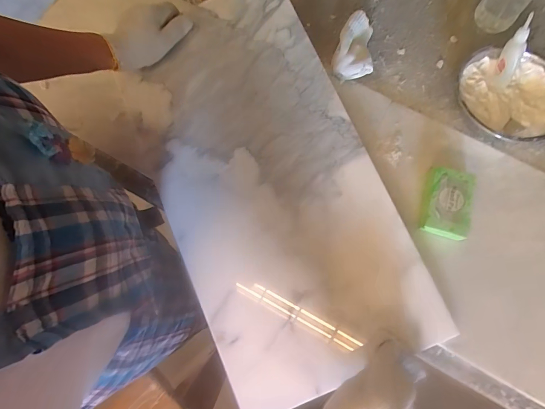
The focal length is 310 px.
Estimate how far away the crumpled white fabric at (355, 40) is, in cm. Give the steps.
Endpoints: (354, 11), (355, 80)
Physical size ≈ 11.1 cm
Size in pixels = √((355 − 354)² + (80 − 11)²) = 69 px
Distance from the camera = focal length × physical size ÷ size in pixels = 310 × 11.1 ÷ 69 = 49.9 cm
